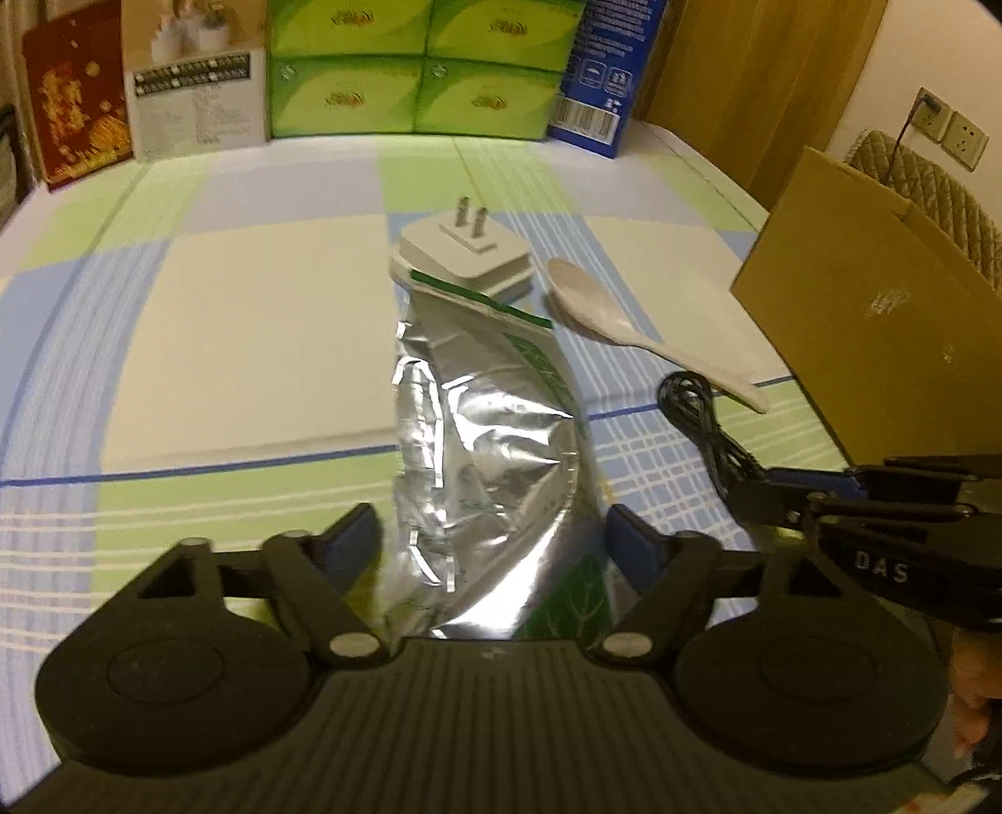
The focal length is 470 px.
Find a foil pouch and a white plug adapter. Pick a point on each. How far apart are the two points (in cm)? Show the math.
Foil pouch: at (495, 552), depth ≈ 12.5 cm
White plug adapter: at (478, 255), depth ≈ 22.8 cm
Gap across the image ≈ 11.5 cm
Depth gap = 22.8 − 12.5 = 10.3 cm
Distance = √(gap across the image² + depth gap²) = √(11.5² + 10.3²) = 15.4 cm
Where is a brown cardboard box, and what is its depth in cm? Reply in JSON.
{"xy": [885, 323], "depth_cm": 19.3}
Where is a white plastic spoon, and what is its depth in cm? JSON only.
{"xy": [586, 300], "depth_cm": 24.5}
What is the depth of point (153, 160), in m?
0.30
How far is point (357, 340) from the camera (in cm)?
21.7
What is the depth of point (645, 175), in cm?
42.8
